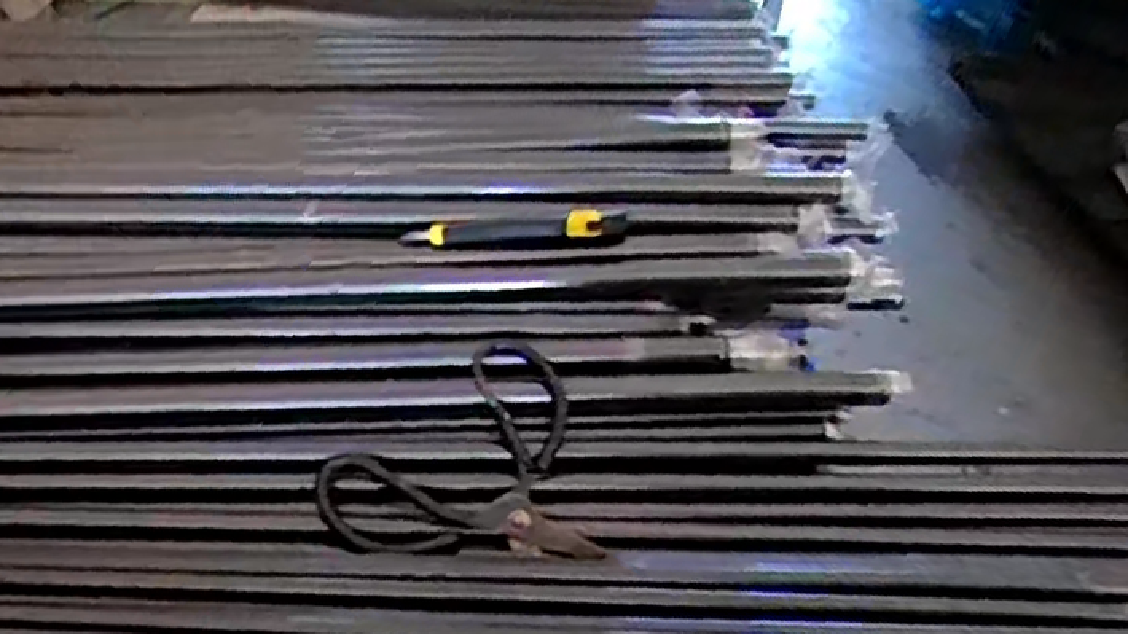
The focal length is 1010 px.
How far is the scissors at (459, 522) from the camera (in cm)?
62.0
